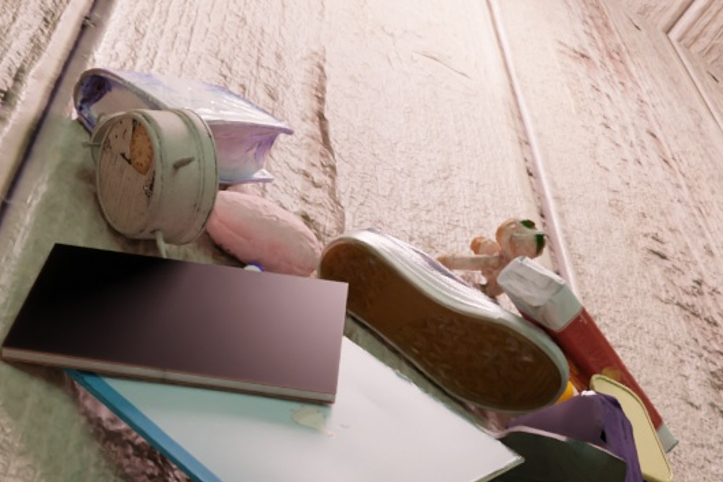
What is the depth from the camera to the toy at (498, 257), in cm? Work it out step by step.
Opposite edges: (481, 289), (542, 230)
Real size across the line of sight ≈ 8.3 cm
Size in the image = √((542 - 481)² + (289 - 230)²) = 85 px
Focal length ≈ 1250 px
Distance from the camera = focal length · real size / size in the image = 1250 · 8.3 / 85 = 122.1 cm
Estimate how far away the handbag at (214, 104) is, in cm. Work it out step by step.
Opposite edges: (77, 80), (268, 156)
Real size across the line of sight ≈ 17.7 cm
Size in the image = √((268 - 77)² + (156 - 80)²) = 206 px
Distance from the camera = focal length · real size / size in the image = 1250 · 17.7 / 206 = 107.4 cm
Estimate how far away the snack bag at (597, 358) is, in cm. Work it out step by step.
Opposite edges: (515, 259), (669, 450)
Real size across the line of sight ≈ 21.4 cm
Size in the image = √((669 - 515)² + (450 - 259)²) = 245 px
Distance from the camera = focal length · real size / size in the image = 1250 · 21.4 / 245 = 109.2 cm
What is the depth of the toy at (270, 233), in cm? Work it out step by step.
Opposite edges: (210, 214), (321, 255)
Real size across the line of sight ≈ 9.8 cm
Size in the image = √((321 - 210)² + (255 - 214)²) = 118 px
Distance from the camera = focal length · real size / size in the image = 1250 · 9.8 / 118 = 103.8 cm
